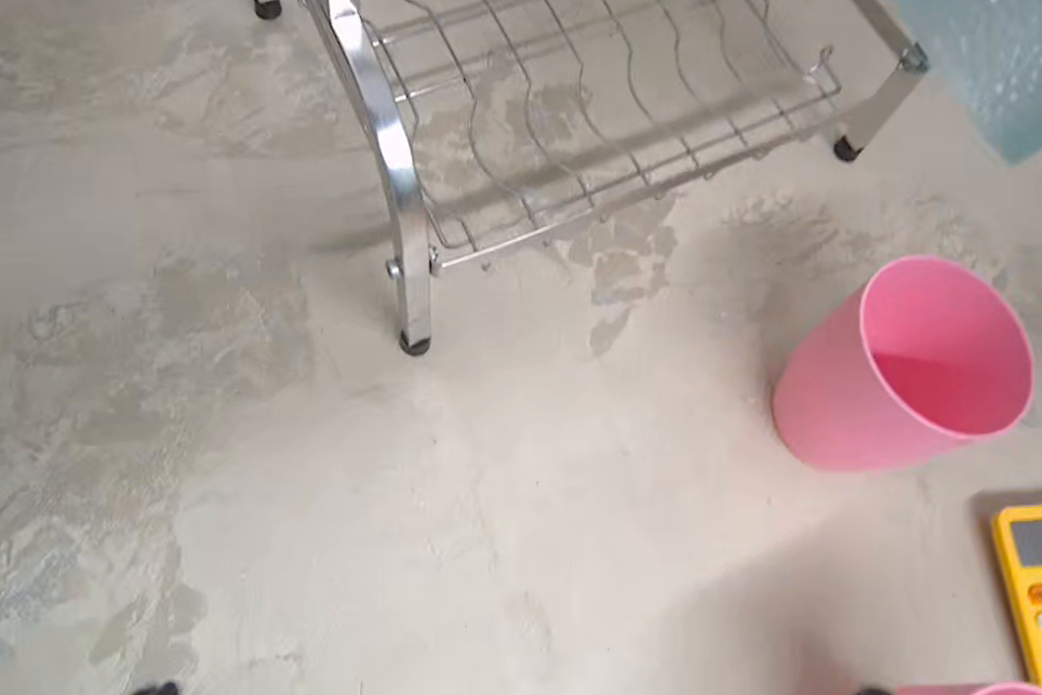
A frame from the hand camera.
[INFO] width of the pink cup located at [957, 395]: 7.9 cm.
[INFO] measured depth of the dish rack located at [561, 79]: 46.7 cm.
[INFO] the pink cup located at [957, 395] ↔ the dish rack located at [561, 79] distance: 28.1 cm.
